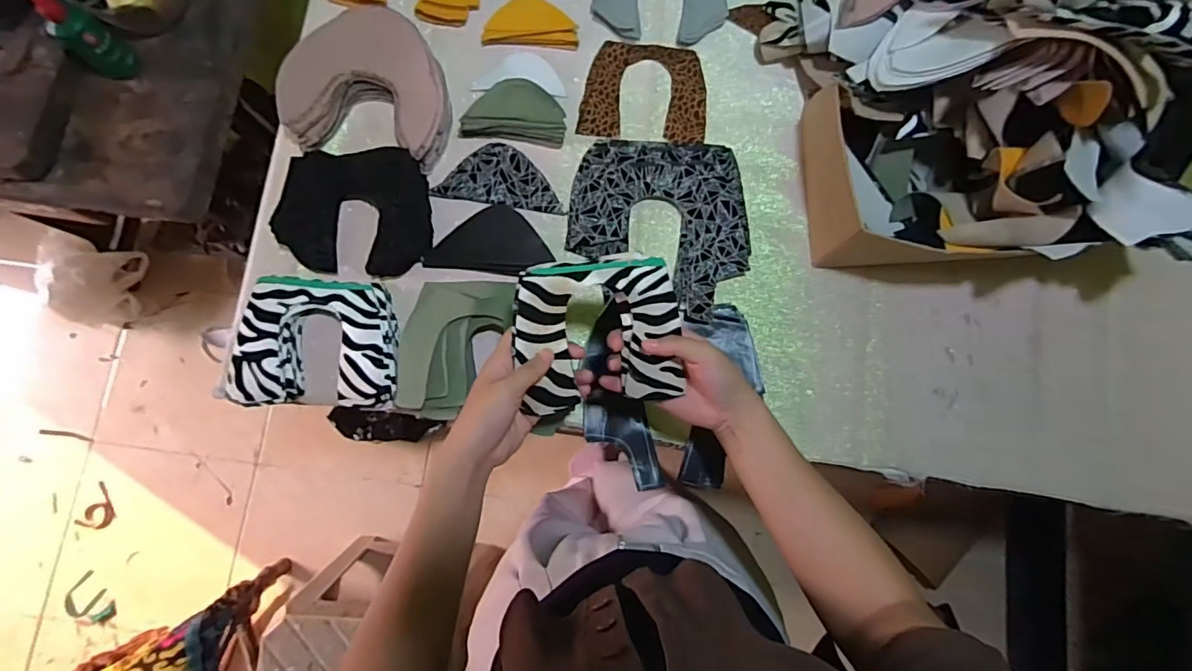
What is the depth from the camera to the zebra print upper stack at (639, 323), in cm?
44.7
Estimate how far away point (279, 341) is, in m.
0.54
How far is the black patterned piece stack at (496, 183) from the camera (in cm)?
60.5
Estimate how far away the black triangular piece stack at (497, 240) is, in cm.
59.5
